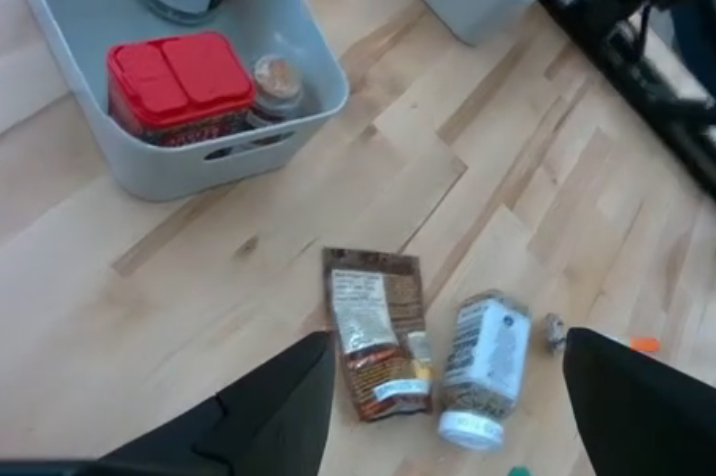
1. If a tool sits on the right side of the spice jar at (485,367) in the camera's view and pushes it sideways, will the spice jar move away from the gripper?
A. yes
B. no
B. no
2. Which way should a wrist camera swing, left or right, to re-center its view from the brown snack packet at (372,278) to the spice jar?
A. left
B. right
B. right
3. To reach the red-lidded box at (181,86) from the image centre, should the gripper move away from or towards the image's right edge?
A. away from
B. towards
A. away from
4. For someone facing the lens head-on, which arm, right or left, could reach the red-lidded box at (181,86) without crossing their body?
A. right
B. left
A. right
